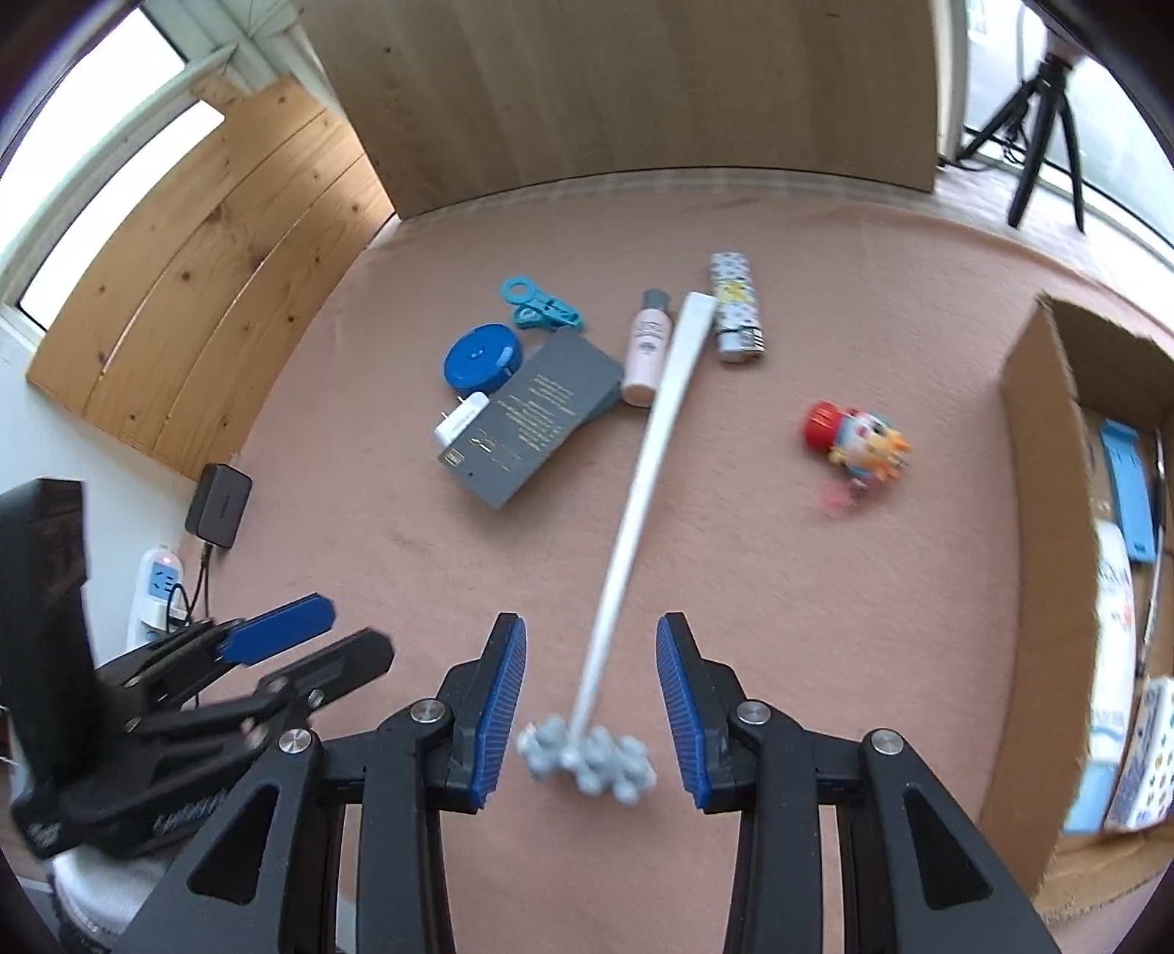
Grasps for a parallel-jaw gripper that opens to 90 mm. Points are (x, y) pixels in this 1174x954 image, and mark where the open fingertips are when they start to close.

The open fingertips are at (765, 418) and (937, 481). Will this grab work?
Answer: Yes

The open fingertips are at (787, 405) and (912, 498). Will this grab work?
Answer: Yes

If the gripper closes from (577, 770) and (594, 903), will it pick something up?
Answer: No

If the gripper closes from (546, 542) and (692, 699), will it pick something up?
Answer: No

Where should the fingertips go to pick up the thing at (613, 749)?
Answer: [[588, 797], [624, 697]]

